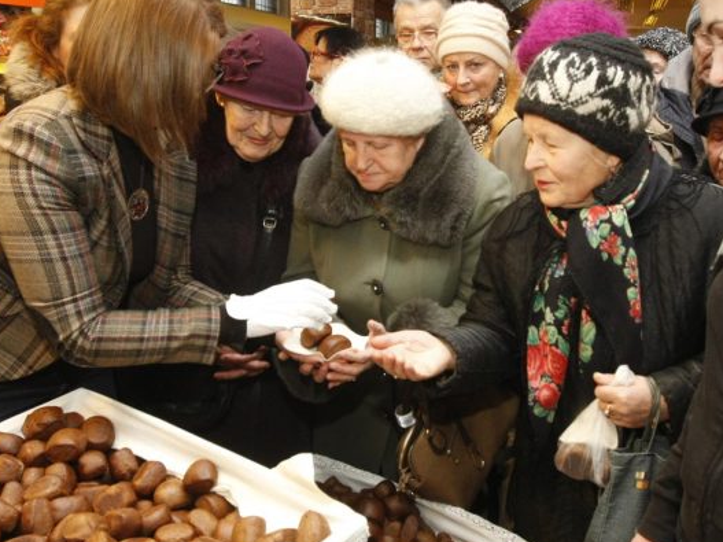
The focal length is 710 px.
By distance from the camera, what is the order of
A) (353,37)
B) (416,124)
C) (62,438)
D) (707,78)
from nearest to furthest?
(707,78), (62,438), (416,124), (353,37)

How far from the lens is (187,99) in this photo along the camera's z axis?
157 centimetres

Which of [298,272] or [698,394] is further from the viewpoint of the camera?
[298,272]

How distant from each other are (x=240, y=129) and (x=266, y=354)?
0.67m

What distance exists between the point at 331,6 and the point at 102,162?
4.76 metres

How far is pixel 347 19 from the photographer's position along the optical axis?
5.76m

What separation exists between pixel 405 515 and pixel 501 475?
18.7 inches

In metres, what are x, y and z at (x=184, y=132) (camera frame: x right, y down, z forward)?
(-0.40, -0.31, 1.62)

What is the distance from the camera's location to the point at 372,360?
1.79m

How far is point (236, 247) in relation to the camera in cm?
210

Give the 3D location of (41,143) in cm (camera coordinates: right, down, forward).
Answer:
(-65, -26, 148)

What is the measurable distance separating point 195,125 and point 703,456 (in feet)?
4.03

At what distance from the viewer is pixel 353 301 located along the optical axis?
2022 millimetres

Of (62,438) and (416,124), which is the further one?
(416,124)

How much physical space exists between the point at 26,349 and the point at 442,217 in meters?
1.04

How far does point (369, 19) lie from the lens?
20.6ft

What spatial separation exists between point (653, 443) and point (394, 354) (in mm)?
584

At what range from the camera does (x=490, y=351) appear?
167 cm

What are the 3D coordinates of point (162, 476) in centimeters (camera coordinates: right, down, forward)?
(-35, 36, 125)

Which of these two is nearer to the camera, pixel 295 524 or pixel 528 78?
pixel 295 524

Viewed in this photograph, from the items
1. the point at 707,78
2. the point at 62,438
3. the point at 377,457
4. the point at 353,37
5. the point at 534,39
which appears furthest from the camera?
the point at 353,37

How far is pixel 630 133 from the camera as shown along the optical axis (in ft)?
4.66

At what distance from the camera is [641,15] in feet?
50.8
